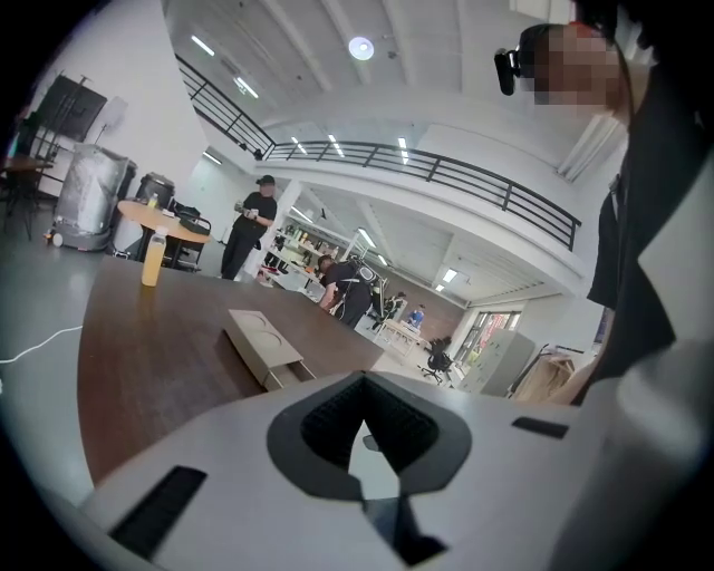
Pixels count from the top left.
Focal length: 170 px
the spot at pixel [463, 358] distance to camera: 4.85 metres
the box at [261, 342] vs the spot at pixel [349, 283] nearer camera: The box at [261, 342]
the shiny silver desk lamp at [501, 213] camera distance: Not in this picture
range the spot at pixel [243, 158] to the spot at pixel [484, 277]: 7.06 metres
